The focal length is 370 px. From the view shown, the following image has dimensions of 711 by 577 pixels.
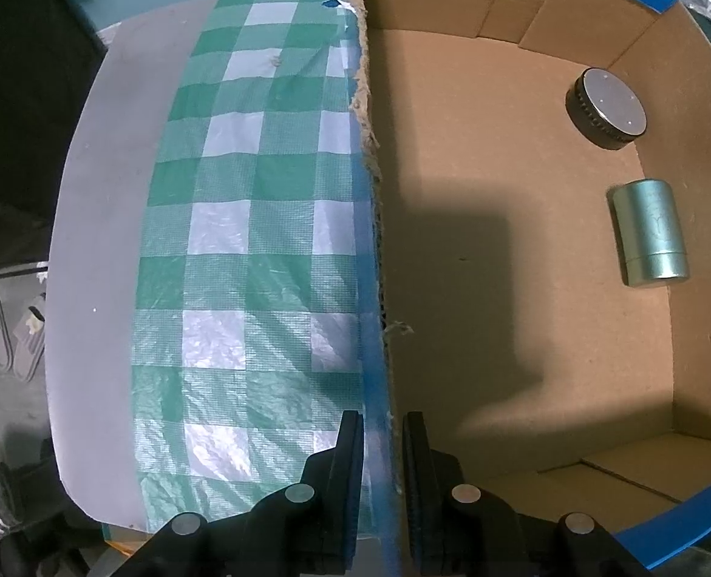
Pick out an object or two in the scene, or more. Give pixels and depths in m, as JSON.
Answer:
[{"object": "cardboard box", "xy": [503, 256], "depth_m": 0.193}, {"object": "teal tin", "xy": [648, 232], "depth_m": 0.172}, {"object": "round black puck", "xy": [605, 108], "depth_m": 0.184}]

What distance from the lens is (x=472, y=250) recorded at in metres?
0.192

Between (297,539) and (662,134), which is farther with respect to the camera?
(662,134)

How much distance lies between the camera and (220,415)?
0.574 ft

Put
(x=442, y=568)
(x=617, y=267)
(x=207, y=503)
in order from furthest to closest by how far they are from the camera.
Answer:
(x=617, y=267), (x=207, y=503), (x=442, y=568)

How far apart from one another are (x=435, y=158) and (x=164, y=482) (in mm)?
238

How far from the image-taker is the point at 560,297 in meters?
0.191

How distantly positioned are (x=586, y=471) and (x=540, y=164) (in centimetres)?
18.6

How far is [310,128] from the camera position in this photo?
203 millimetres

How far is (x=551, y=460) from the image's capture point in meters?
0.175

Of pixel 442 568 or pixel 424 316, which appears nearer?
pixel 442 568

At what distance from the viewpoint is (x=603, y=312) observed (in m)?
0.190

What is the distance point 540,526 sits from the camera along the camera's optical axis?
6.3 centimetres

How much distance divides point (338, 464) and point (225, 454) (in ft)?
0.369

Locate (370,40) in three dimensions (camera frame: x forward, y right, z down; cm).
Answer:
(21.5, 0.7, -17.2)

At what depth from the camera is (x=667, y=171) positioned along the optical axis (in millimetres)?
178

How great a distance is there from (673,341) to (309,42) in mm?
325

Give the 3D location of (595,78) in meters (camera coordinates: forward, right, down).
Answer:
(0.187, 0.160, -0.151)
